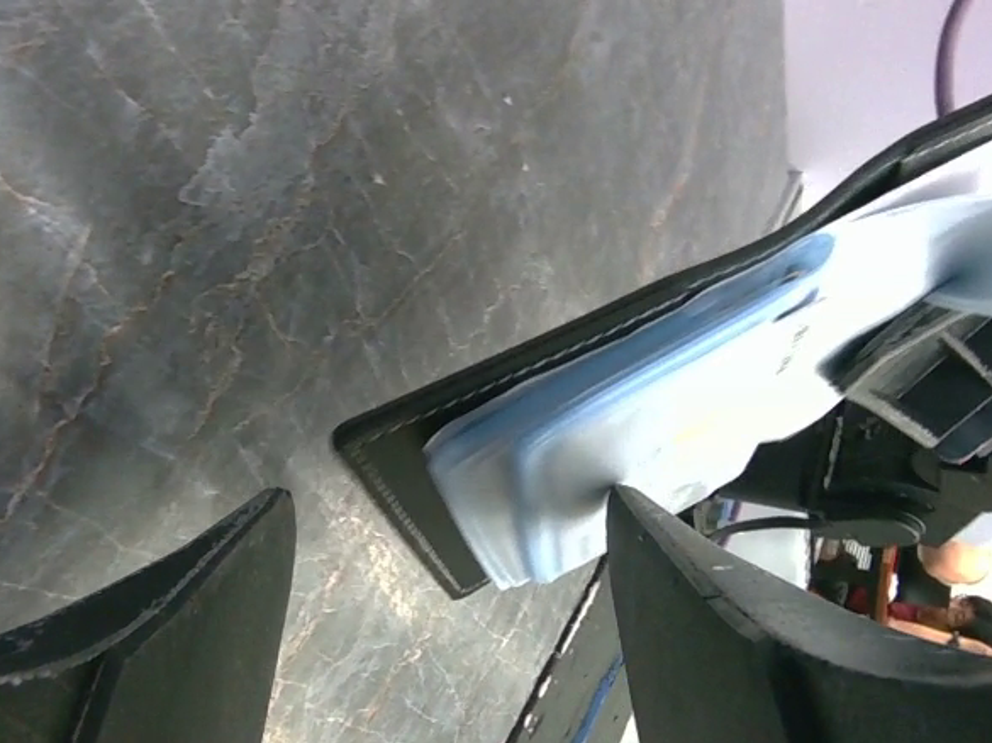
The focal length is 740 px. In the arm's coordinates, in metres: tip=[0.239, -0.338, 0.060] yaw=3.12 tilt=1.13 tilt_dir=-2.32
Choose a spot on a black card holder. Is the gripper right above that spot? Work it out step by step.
Black card holder: pixel (378, 441)
Where the gripper would land: (448, 500)
Gap right in the image ≈ -0.028 m
Gap up in the image ≈ 0.017 m
Image right, in the arm's axes = (cos(yaw), sin(yaw)) = (cos(3.12), sin(3.12)) = (-1.000, 0.022)
Image up, in the arm's axes = (-sin(yaw), cos(yaw)) = (-0.022, -1.000)
Move = gap right * image right + gap up * image up = -0.028 * (-1.000, 0.022) + 0.017 * (-0.022, -1.000) = (0.028, -0.018) m
Target = tip + move = (0.239, -0.338) + (0.028, -0.018) = (0.267, -0.356) m
Length of the move = sqrt(0.028^2 + (-0.018)^2) = 0.033 m
Lined up (within 0.02 m)? 0.033 >= 0.02, so no
